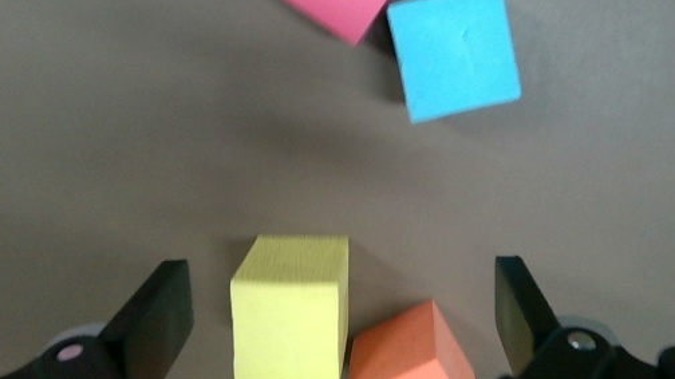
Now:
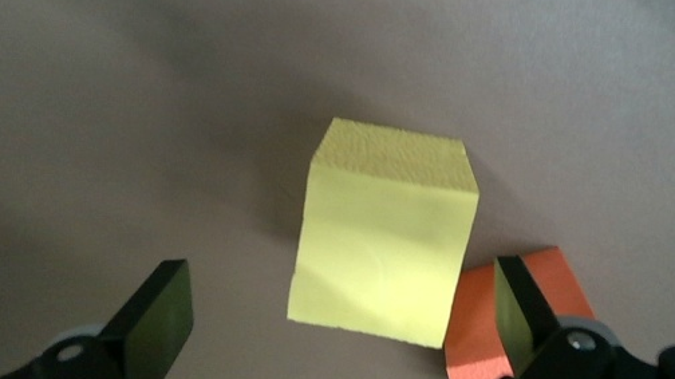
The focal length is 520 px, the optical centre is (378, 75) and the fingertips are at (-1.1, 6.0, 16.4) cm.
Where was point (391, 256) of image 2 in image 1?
[292, 334]
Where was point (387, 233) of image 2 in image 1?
[287, 319]
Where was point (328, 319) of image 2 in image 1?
out of view
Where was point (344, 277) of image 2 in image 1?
[266, 352]
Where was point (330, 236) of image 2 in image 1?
[251, 327]
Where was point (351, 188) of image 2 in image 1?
[258, 293]
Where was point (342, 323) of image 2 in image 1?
out of view
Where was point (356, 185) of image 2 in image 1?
[261, 291]
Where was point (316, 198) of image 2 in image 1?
[238, 304]
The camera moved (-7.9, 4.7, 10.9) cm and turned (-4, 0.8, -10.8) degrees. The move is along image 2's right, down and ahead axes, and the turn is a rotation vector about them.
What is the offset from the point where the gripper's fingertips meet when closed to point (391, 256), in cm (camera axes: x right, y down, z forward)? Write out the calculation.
Same point in image 1: (292, 334)
Lens distortion: small
With the camera's turn undone = (292, 334) rotated by (4, -0.8, 10.8) degrees = (245, 271)
Disparity in x = 245 − 391 = -146 px
Pixels from centre = 245 − 378 = -133 px
Depth = (focal length × move right − pixels from centre × move ahead) ÷ disparity = (520 × (-7.9) − (-133) × 10.9) ÷ (-146) = (-4108 − (-1449.7)) ÷ (-146) = -2658.3 ÷ (-146) = 18.2 cm
Right of the camera = (x − centre x) × depth ÷ focal length = (391 − 378) × 18.2 ÷ 520 = 0.5 cm
Down from the camera = (y − centre y) × depth ÷ focal length = (256 − 75) × 18.2 ÷ 520 = 6.3 cm
From the fingertips = (right, down, depth) − fingertips = (0.5, 6.3, 18.2) − (-1.1, 6.0, 16.4) = (1.6, 0.3, 1.8) cm
Would the fingertips close on that exact spot? no
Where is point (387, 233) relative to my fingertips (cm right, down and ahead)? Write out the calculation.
Same point in image 1: (287, 319)
Lens distortion: small
With the camera's turn undone = (287, 319) rotated by (4, -0.8, 10.8) degrees = (243, 256)
Disparity in x = 243 − 387 = -144 px
Pixels from centre = 243 − 378 = -135 px
Depth = (focal length × move right − pixels from centre × move ahead) ÷ disparity = (520 × (-7.9) − (-135) × 10.9) ÷ (-144) = (-4108 − (-1471.5)) ÷ (-144) = -2636.5 ÷ (-144) = 18.3 cm
Right of the camera = (x − centre x) × depth ÷ focal length = (387 − 378) × 18.3 ÷ 520 = 0.3 cm
Down from the camera = (y − centre y) × depth ÷ focal length = (233 − 75) × 18.3 ÷ 520 = 5.6 cm
From the fingertips = (right, down, depth) − fingertips = (0.3, 5.6, 18.3) − (-1.1, 6.0, 16.4) = (1.4, -0.4, 1.9) cm
Would the fingertips close on that exact spot? no
